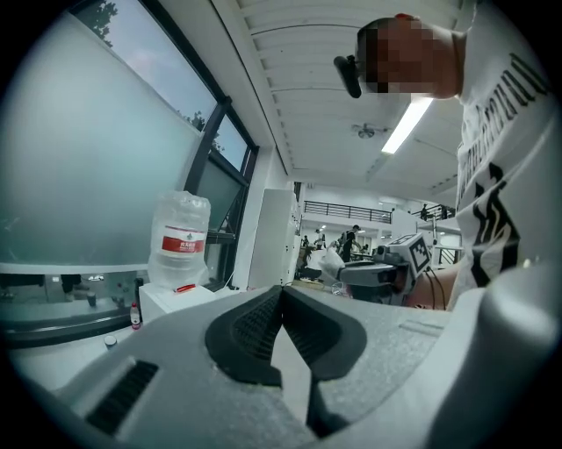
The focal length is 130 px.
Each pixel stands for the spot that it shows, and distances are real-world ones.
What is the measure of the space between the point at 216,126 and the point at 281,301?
1543mm

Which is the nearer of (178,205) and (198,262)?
(178,205)

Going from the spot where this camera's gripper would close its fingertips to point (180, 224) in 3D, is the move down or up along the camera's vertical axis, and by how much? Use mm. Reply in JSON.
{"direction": "up", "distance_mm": 47}

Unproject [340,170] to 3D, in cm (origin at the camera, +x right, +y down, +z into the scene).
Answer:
(139.9, -122.9, 285.7)

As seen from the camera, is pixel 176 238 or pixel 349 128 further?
pixel 349 128

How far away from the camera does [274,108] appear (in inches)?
59.64

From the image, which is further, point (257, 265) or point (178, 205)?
point (257, 265)

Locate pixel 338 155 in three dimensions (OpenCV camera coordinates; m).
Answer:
(1.143, -1.332, 2.350)

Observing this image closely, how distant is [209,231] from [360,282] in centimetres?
144.2

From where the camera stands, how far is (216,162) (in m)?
1.236

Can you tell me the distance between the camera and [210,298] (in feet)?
1.925

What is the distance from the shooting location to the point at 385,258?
8.88 inches

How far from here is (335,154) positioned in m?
2.354

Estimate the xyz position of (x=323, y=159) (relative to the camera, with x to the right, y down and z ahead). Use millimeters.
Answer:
(905, -1350, 2587)

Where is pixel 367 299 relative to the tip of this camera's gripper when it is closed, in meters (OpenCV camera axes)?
(0.158, 0.095, 0.097)

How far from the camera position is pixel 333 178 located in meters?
3.057

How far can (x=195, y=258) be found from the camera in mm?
533

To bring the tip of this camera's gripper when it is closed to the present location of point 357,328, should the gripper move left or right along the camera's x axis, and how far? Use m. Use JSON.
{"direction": "right", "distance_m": 0.025}

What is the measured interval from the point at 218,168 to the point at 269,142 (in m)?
1.058

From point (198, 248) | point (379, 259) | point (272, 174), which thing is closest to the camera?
point (379, 259)

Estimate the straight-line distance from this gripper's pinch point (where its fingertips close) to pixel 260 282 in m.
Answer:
1.773

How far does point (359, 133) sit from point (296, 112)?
0.927m

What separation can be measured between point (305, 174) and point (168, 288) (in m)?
3.327

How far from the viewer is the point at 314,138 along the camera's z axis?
204.8 cm

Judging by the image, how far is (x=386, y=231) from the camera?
4.028 m

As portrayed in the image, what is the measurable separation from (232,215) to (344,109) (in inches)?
84.02

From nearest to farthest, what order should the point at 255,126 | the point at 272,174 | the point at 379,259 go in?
the point at 379,259, the point at 255,126, the point at 272,174
